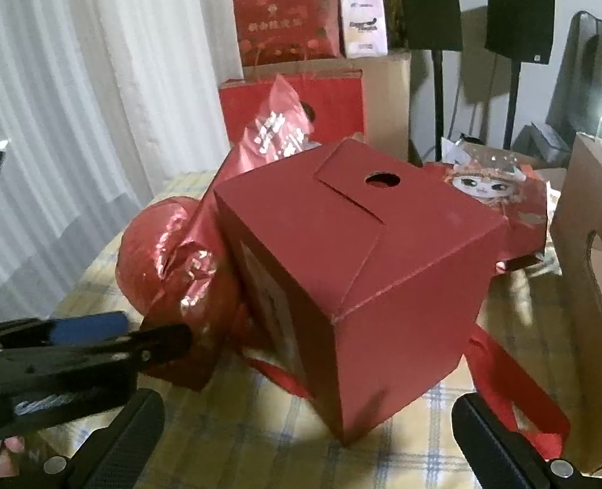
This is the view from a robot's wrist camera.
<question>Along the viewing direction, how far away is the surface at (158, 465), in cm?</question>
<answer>About 17.5 cm.</answer>
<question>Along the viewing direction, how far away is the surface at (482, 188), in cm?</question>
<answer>About 32.7 cm.</answer>
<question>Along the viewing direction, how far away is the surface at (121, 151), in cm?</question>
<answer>About 50.1 cm.</answer>
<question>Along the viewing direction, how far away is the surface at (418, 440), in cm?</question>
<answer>About 17.2 cm.</answer>
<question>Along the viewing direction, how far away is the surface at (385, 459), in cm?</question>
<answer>About 16.6 cm.</answer>
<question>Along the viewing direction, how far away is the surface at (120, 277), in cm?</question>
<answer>About 23.0 cm.</answer>
